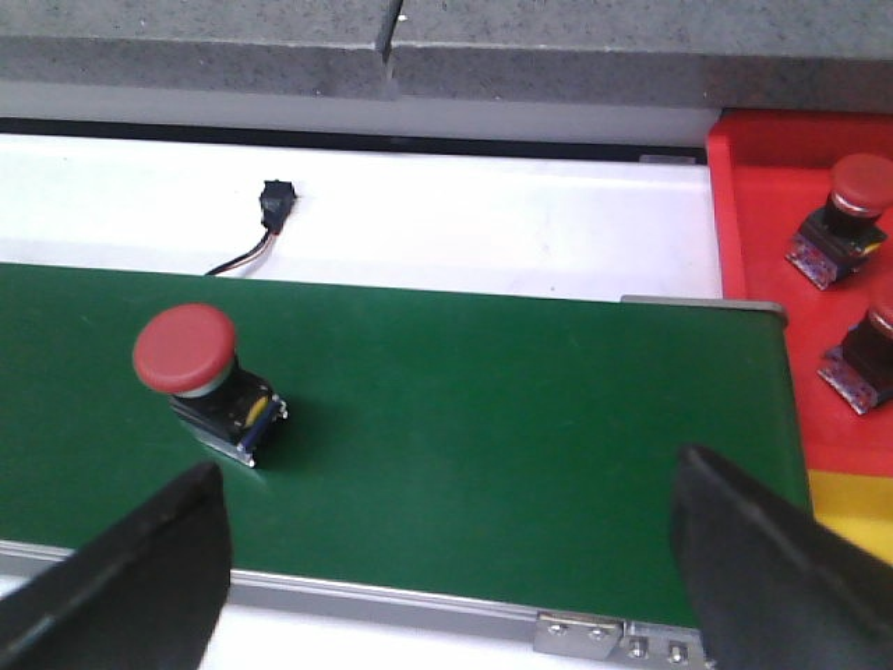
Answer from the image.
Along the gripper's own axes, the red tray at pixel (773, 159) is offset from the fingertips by 21.7 cm right, 0.8 cm up and 37.7 cm forward.
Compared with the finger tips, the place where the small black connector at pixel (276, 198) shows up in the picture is higher.
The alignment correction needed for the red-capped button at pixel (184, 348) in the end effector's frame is 9.7 cm left and 2.7 cm down.
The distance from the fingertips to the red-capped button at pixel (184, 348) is 16.5 cm.
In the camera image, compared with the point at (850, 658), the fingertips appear higher.
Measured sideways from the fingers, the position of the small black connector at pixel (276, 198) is 12.1 cm left.
